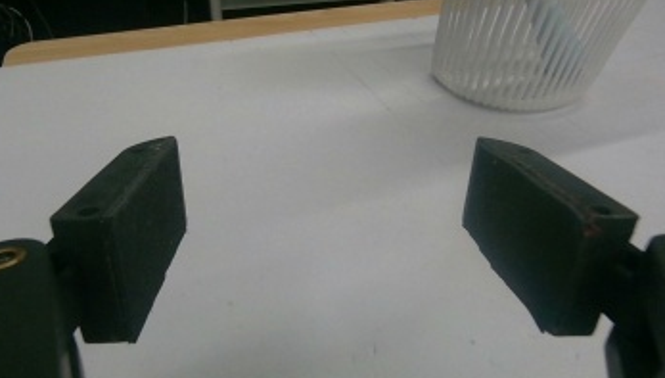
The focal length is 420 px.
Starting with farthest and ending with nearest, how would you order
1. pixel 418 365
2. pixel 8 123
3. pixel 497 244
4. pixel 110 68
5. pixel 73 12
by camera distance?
pixel 73 12 > pixel 110 68 > pixel 8 123 > pixel 418 365 > pixel 497 244

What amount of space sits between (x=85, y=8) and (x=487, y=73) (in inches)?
61.19

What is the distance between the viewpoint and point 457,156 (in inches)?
10.76

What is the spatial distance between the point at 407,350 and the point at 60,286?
0.140 m

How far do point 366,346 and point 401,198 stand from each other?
0.093 meters

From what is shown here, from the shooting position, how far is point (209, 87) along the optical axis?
0.314m

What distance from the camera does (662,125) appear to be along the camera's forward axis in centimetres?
32.5

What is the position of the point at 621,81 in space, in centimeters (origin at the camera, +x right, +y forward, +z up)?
(24.9, 37.5, 9.3)

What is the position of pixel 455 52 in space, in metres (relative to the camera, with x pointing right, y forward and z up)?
(0.089, 0.310, 0.099)

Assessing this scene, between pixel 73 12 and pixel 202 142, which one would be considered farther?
pixel 73 12

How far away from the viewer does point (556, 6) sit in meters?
0.261

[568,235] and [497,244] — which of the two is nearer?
[568,235]

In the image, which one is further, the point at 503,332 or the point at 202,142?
the point at 202,142

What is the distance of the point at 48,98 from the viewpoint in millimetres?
285

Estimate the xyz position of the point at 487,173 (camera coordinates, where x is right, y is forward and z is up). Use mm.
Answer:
(38, 105, 4)

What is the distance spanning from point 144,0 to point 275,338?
5.044 ft

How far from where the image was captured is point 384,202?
0.236 meters

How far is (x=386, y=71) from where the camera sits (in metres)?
0.353

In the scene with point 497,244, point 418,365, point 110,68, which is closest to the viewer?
point 497,244

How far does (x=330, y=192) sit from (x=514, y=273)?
5.87 inches

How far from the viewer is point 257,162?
9.93 inches

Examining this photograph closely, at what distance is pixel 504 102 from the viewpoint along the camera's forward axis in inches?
12.22

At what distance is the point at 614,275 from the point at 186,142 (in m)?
0.236
